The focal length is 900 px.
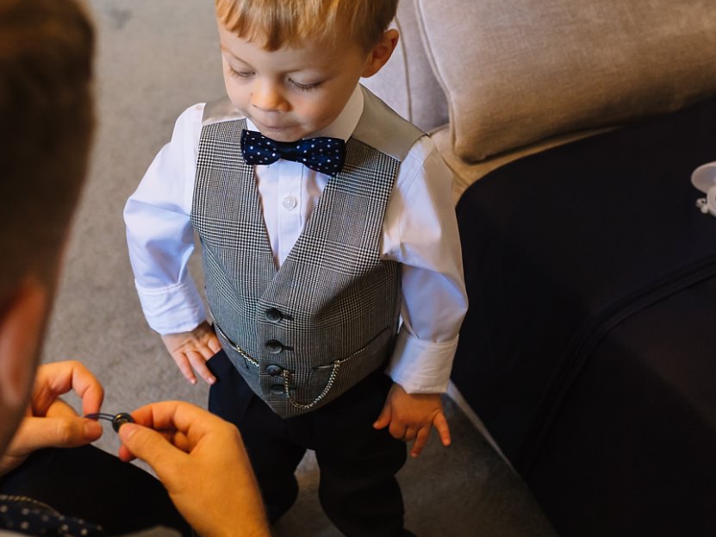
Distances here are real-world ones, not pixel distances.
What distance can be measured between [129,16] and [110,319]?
3.66 ft

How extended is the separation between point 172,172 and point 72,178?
573mm

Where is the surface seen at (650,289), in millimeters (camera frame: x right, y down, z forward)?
(411, 29, 1322)

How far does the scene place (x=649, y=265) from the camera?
4.43ft

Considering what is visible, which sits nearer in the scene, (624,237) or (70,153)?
(70,153)

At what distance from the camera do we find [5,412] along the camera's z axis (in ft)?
1.72

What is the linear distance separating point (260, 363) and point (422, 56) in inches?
25.8

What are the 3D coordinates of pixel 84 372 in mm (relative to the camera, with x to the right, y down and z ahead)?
(-307, 117, 986)

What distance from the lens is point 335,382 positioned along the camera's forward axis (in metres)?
1.13

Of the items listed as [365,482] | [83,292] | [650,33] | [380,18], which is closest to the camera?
[380,18]

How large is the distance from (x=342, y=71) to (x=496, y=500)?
952 millimetres

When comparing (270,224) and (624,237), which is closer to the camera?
(270,224)

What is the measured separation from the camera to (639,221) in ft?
4.60

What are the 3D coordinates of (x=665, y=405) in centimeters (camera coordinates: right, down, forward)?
(41, 18, 125)

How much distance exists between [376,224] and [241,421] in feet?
1.37

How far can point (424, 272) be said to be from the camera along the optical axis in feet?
3.54

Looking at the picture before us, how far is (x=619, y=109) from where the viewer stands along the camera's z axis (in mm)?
1544

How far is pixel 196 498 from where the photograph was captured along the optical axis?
874 mm

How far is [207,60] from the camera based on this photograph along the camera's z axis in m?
2.39

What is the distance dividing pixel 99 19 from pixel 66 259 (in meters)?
0.88

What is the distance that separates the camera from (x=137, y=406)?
64.2 inches

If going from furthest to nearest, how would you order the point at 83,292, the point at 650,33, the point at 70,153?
the point at 83,292 → the point at 650,33 → the point at 70,153

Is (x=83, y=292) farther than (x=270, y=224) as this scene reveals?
Yes
